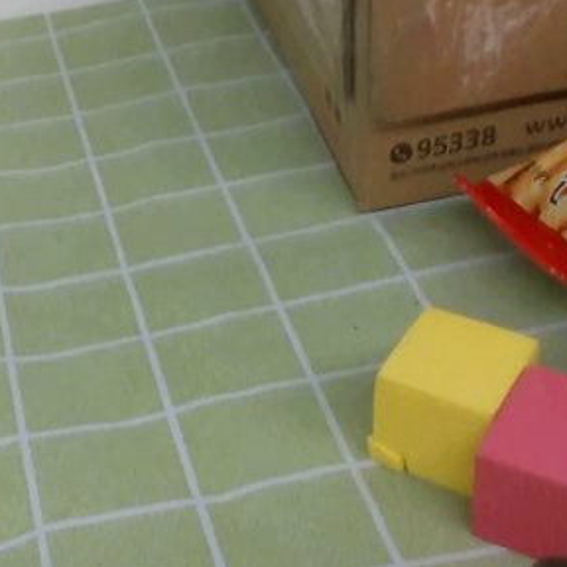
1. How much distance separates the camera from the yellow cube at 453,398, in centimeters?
Roughly 33.3 cm from the viewpoint.
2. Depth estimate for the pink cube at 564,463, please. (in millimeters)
About 311 mm from the camera.
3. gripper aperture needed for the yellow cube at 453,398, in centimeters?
3.5 cm wide.
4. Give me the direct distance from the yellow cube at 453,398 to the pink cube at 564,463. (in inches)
Close to 1.4 in.
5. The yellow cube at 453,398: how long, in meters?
I'd guess 0.049 m.
